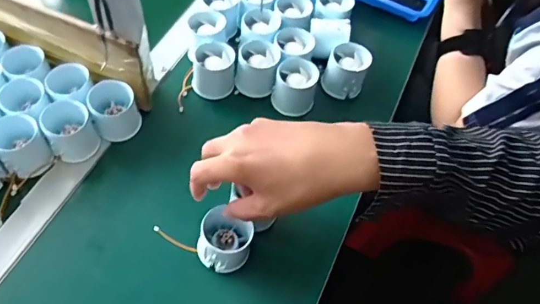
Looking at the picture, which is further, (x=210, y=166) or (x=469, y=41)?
(x=469, y=41)

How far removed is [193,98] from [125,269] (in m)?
0.239

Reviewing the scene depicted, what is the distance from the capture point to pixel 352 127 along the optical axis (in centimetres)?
35.7

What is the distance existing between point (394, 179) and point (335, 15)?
1.199 ft

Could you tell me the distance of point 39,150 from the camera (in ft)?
1.584

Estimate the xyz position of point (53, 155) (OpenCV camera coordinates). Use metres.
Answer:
(-0.253, 0.004, 0.493)

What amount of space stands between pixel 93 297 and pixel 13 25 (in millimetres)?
350

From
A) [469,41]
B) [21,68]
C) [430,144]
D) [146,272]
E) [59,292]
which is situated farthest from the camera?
[469,41]

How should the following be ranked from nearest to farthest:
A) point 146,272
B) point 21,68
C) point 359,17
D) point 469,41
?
point 146,272 → point 21,68 → point 469,41 → point 359,17

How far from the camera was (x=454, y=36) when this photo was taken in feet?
2.076

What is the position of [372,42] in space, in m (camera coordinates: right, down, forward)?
(0.164, -0.176, 0.724)

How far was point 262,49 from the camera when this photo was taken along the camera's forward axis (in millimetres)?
581

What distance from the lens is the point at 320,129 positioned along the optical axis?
363 millimetres

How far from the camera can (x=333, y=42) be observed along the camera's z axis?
60.3 centimetres

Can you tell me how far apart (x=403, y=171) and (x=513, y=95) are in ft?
0.908

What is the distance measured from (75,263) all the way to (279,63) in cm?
33.7

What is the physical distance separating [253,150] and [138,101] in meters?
0.245

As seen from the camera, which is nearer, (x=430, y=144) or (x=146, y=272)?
(x=430, y=144)

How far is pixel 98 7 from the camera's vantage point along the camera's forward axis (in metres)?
0.440

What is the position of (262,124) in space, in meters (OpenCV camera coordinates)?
(-0.007, -0.022, 0.366)

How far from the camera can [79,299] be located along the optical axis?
414 mm

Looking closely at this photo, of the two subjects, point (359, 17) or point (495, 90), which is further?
point (359, 17)

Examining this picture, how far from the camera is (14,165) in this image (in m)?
0.475
